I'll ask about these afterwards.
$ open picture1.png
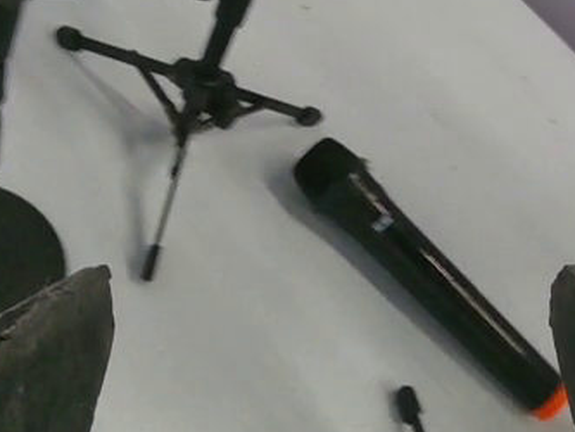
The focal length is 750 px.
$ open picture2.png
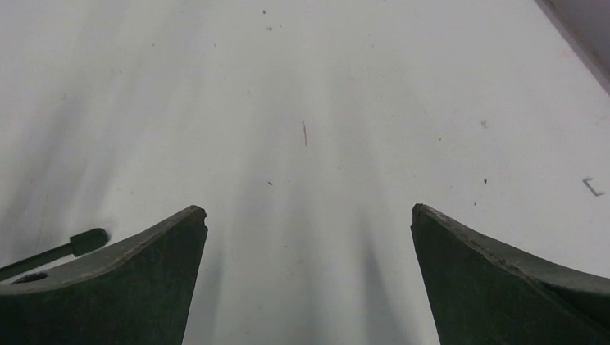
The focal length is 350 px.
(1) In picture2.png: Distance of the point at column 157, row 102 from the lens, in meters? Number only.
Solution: 0.322
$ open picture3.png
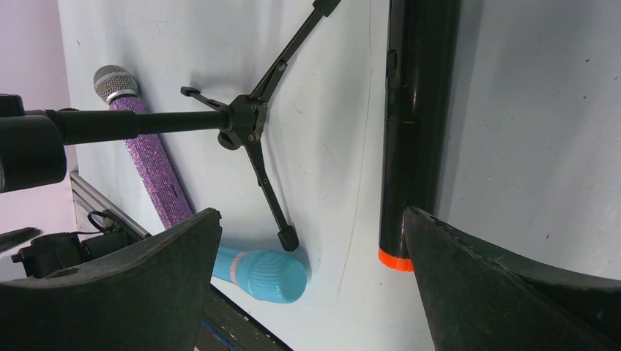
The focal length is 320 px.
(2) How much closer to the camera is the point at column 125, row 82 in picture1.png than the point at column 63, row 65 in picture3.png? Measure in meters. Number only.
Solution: 0.117
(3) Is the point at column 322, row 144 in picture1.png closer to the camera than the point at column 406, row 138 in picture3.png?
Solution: no
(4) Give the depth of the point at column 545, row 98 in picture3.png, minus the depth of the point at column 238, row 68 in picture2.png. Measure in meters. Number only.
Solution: -0.177
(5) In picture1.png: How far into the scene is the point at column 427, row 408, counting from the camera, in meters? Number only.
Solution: 0.477
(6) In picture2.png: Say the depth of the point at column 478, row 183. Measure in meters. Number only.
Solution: 0.244
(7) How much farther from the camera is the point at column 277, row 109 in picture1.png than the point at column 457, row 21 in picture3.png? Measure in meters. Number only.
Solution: 0.369
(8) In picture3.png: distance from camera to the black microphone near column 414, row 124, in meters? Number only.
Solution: 0.174
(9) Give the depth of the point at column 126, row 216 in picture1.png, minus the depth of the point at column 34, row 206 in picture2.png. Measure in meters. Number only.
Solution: 0.206
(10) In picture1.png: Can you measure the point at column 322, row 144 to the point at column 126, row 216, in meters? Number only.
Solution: 0.138
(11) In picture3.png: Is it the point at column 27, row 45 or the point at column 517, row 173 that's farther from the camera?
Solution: point at column 27, row 45
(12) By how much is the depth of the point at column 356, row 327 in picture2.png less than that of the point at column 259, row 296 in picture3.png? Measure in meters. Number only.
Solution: 0.081
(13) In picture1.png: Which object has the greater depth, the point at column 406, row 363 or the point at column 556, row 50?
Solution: point at column 556, row 50
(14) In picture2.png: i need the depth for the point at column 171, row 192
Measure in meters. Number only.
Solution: 0.263
